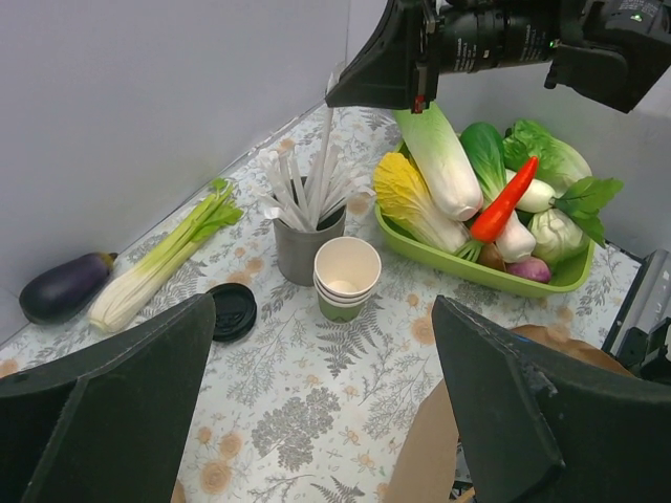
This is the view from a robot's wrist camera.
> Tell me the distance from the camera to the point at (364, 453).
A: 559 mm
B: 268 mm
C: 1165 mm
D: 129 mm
A: 559 mm
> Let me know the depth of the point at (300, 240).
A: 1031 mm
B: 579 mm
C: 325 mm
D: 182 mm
B: 579 mm
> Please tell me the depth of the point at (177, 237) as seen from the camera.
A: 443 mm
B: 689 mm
B: 689 mm
